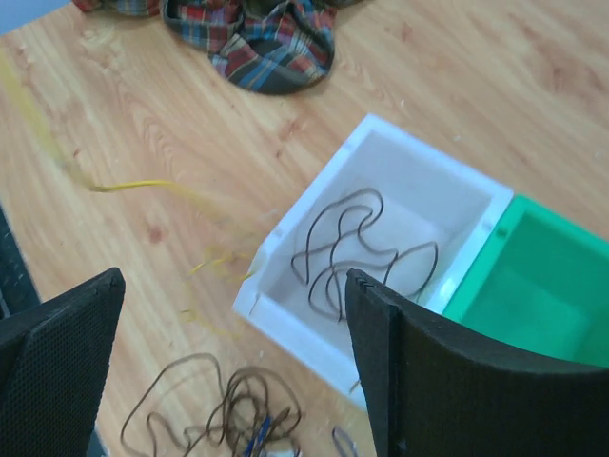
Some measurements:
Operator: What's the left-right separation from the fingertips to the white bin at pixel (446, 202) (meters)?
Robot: That's 0.163 metres right.
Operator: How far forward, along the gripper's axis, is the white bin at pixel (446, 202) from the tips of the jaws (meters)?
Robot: It's 0.146 metres.
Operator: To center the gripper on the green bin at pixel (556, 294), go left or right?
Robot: Right, as far as I can tell.
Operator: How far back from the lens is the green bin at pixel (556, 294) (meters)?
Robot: The green bin at pixel (556, 294) sits about 0.328 metres away.
